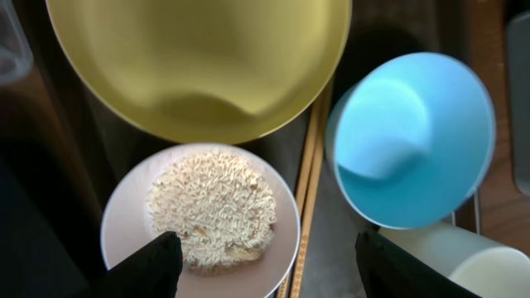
As the image shows it, is the rice located at [210, 199] left or right of the chopstick located at [310, 145]?
Answer:
left
To place the rice located at [210, 199] at the chopstick located at [310, 145], would a person move it down or up in the picture?
Answer:
up
